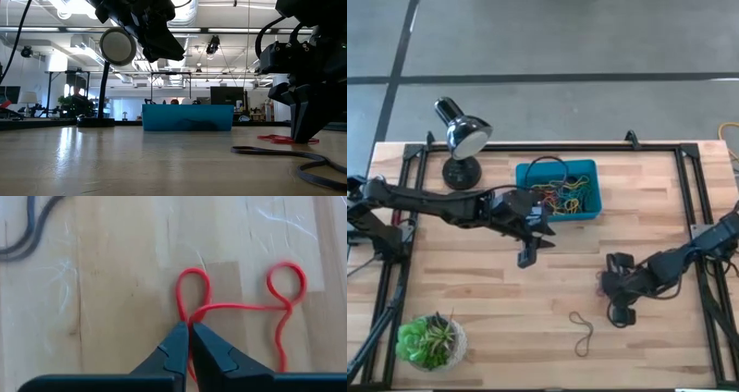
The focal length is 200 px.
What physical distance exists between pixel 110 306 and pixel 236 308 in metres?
0.064

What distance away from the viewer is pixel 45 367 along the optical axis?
0.340ft

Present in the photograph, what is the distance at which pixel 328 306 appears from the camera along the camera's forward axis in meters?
0.101

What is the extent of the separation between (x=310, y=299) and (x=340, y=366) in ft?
0.117

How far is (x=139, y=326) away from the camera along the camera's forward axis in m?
0.103

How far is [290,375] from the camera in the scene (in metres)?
0.036

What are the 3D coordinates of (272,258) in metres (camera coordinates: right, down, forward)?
(0.050, -0.018, 0.103)

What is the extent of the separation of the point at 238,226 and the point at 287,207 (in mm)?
27

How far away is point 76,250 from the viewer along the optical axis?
10.6cm

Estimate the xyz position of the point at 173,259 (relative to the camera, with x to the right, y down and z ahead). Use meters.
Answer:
(0.000, -0.017, 0.105)

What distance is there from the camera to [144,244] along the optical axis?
0.105 metres

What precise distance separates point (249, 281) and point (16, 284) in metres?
0.121

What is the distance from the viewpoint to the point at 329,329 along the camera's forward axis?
0.329 ft

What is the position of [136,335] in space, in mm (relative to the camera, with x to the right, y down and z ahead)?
(-19, 21, 103)

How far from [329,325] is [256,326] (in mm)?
36

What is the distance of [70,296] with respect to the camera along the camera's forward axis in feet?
0.345

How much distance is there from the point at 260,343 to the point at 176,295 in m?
0.049

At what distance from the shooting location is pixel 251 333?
0.333 ft
